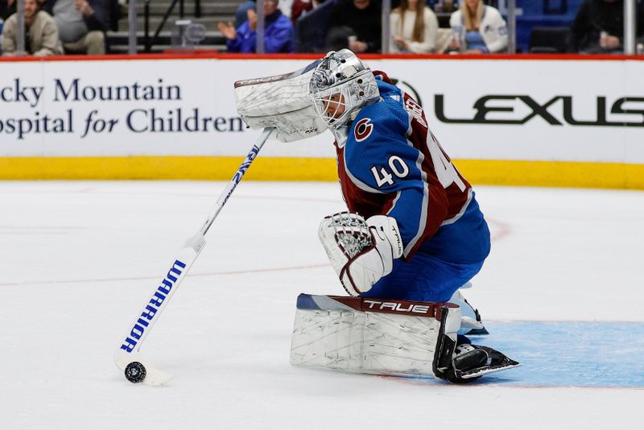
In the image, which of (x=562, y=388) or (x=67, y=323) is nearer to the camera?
(x=562, y=388)

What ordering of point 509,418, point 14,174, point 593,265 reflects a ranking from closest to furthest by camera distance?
point 509,418, point 593,265, point 14,174

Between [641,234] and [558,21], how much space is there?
479cm

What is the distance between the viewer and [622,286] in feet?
29.1

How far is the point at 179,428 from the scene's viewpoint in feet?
16.2

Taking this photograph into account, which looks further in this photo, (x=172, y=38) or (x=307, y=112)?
(x=172, y=38)

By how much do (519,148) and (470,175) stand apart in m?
0.45

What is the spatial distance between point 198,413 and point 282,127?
49.4 inches

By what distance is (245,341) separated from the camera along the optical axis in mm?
6855

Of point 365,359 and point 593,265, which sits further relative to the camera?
point 593,265

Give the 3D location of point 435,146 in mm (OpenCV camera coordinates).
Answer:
(287, -171, 6023)

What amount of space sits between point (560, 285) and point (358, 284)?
3.52 metres

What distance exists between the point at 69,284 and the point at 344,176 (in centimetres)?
311

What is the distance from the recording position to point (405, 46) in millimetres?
17344

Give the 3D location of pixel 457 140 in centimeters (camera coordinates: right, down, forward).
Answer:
(97, -53, 1712)

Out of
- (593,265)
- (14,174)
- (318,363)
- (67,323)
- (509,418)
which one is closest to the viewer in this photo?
(509,418)

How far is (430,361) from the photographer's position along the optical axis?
5.72 metres

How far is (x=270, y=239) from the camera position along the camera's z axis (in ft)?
37.9

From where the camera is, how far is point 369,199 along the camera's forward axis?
589 centimetres

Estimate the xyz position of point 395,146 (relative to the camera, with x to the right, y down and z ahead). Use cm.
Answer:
(18, -16, 568)

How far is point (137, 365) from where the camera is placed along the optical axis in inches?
226

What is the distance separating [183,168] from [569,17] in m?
3.25

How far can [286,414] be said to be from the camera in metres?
5.19
